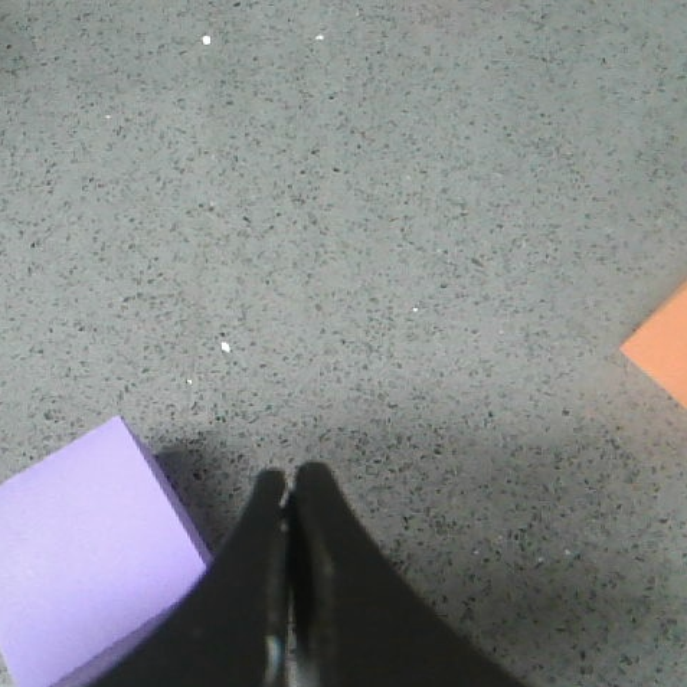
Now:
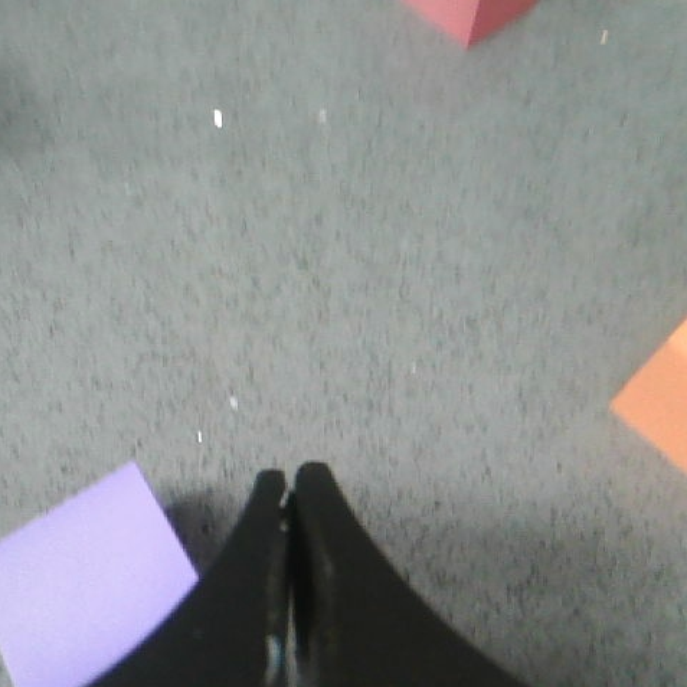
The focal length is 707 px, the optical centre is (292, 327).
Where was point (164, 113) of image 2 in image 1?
[149, 34]
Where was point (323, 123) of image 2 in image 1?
[320, 46]
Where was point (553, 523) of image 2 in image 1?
[558, 469]
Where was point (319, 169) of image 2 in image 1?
[315, 97]
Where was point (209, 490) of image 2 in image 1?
[200, 435]
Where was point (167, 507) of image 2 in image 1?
[157, 455]
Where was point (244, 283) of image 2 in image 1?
[235, 219]
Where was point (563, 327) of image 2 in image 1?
[573, 267]
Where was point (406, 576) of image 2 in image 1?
[405, 525]
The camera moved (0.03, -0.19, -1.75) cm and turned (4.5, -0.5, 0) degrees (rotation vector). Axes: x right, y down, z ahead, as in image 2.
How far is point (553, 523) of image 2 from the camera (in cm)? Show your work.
Match in image 1: (558, 469)
Lens distortion: small
Without the rotation = (558, 469) rotated by (-4.5, 0.5, 0) degrees = (570, 528)
Disparity in x = 570 − 553 = 17 px
Pixels from centre = 570 − 292 = 278 px
Depth = (focal length × move right − pixels from centre × move ahead) ÷ disparity = (707 × 0.03 − 278 × (-1.75)) ÷ 17 = (21.21 − (-486.5)) ÷ 17 = 507.71 ÷ 17 = 29.9 cm
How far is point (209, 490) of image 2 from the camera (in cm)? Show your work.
Match in image 1: (200, 435)
Lens distortion: small
Without the rotation = (200, 435) rotated by (-4.5, 0.5, 0) degrees = (205, 492)
Disparity in x = 205 − 209 = -4 px, too small to triangulate
Depth by eye ≈ 29.9 cm
